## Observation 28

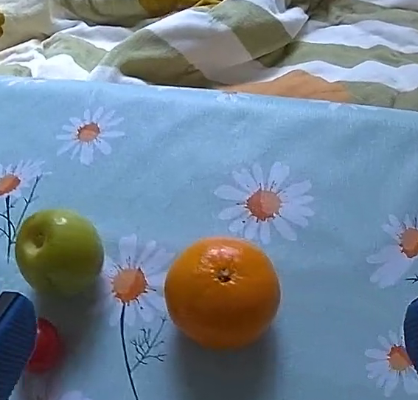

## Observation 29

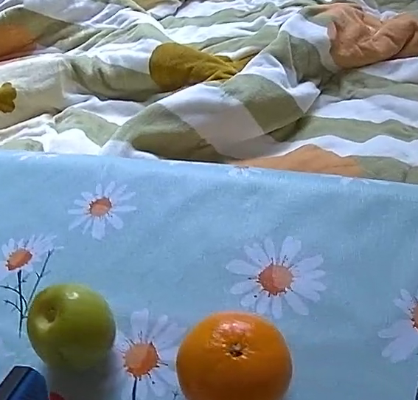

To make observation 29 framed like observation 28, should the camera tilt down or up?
down
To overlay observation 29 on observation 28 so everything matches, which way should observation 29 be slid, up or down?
up
